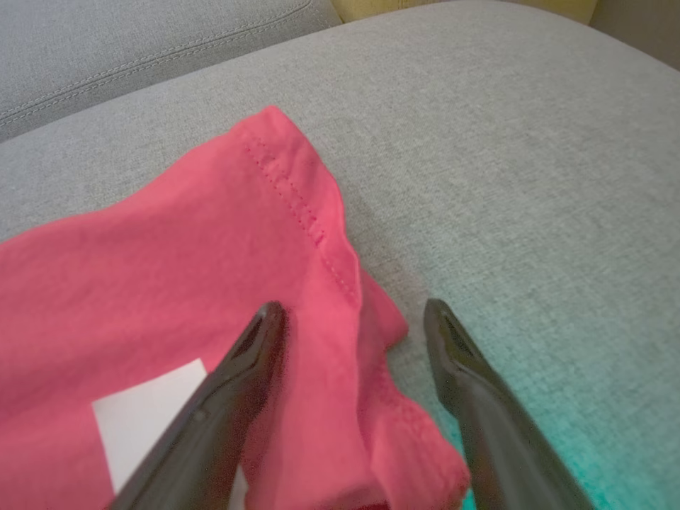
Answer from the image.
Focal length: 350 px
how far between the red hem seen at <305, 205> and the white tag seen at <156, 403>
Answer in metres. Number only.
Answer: 0.069
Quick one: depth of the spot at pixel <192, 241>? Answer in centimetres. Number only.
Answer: 10.8
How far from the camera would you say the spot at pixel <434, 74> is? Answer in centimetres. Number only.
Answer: 18.9
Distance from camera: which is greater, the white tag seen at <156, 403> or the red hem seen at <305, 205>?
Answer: red hem
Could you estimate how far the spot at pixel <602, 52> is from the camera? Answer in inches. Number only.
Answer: 8.0
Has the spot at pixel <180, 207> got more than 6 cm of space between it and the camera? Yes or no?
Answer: yes
